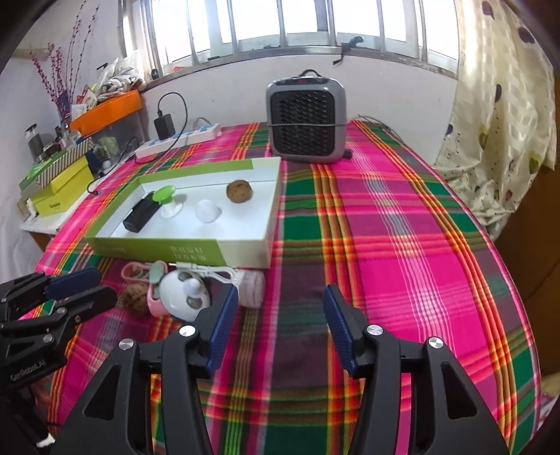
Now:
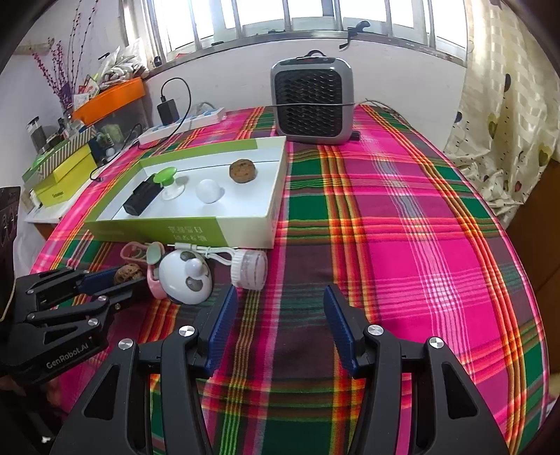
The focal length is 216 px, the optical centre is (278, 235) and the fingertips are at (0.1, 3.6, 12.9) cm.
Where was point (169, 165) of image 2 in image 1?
[167, 183]
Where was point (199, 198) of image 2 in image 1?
[198, 217]
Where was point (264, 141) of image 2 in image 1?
[260, 162]
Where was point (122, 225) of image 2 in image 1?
[123, 243]
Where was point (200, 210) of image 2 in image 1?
[198, 230]
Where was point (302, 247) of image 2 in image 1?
[297, 266]
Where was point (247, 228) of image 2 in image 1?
[245, 249]
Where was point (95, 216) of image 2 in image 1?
[94, 232]
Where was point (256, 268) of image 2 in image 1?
[254, 288]
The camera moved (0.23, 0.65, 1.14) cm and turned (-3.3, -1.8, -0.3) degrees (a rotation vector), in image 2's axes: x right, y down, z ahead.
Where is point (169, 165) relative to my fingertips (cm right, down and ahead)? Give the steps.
Same point in image 1: (167, 183)
Lens distortion: too large to triangulate
Depth by eye ≈ 28.3 cm
Right of the camera ≈ -16.4 cm
Down from the camera ≈ -10.5 cm
From the fingertips = (right, down, depth) - fingertips = (-16.4, -10.5, 28.3) - (0.1, 3.6, 12.9) = (-16.5, -14.1, 15.4) cm
Would the fingertips close on that exact spot? no
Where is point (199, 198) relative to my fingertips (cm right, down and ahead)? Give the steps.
Same point in image 1: (198, 217)
Lens distortion: small
Without the rotation = (198, 217) rotated by (3.3, 1.8, 0.3) degrees = (205, 204)
Disparity in x = 205 - 199 = 6 px, too small to triangulate
Depth by eye ≈ 21.6 cm
Right of the camera ≈ -8.3 cm
Down from the camera ≈ -3.9 cm
From the fingertips = (right, down, depth) - fingertips = (-8.3, -3.9, 21.6) - (0.1, 3.6, 12.9) = (-8.4, -7.5, 8.7) cm
Would the fingertips close on that exact spot? no
